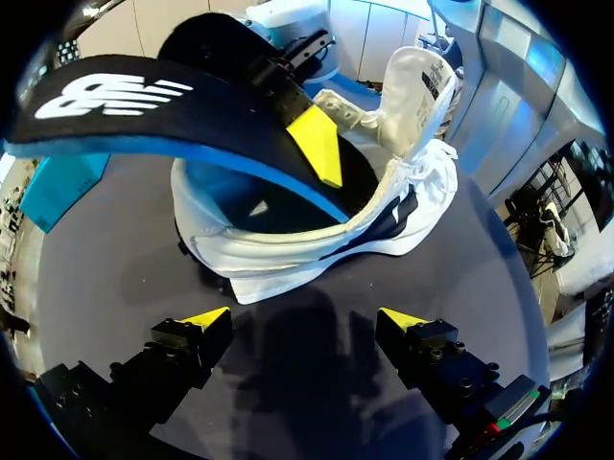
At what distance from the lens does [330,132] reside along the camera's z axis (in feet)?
0.299

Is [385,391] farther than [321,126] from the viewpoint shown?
Yes

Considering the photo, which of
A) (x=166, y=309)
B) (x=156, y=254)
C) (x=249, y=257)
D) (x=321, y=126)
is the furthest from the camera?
(x=156, y=254)

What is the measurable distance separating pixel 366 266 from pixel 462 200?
19.8 centimetres

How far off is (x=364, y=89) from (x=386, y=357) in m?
0.522

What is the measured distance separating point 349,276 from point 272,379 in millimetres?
115

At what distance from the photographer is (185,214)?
0.088m

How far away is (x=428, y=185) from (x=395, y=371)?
0.169 metres

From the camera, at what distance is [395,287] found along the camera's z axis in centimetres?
17.4

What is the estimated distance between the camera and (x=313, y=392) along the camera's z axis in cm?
13.1

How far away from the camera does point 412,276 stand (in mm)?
179

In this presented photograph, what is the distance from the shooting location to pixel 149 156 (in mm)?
262

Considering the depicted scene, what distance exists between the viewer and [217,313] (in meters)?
0.090

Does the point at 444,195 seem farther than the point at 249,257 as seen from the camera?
Yes

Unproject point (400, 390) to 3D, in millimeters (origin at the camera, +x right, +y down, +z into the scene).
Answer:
(86, 141, 128)

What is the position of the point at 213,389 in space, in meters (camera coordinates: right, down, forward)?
(-0.080, 0.136, 0.125)

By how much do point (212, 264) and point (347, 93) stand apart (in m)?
0.440

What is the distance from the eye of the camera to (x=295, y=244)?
104 millimetres

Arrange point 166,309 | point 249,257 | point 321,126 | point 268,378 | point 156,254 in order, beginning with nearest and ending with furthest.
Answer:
point 321,126
point 249,257
point 268,378
point 166,309
point 156,254

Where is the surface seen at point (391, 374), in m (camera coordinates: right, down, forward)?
(0.077, 0.124, 0.136)

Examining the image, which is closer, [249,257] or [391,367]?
[249,257]

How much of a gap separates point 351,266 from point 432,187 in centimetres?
10.7

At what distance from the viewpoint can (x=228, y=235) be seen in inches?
3.78
